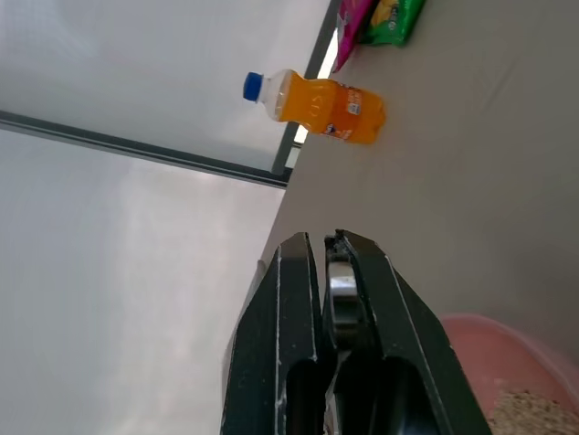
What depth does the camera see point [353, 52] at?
0.548 m
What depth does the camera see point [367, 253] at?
0.079 m
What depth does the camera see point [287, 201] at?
0.708 m
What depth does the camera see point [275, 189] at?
0.962 m
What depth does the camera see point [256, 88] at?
0.398 m
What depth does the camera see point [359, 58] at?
0.525 m
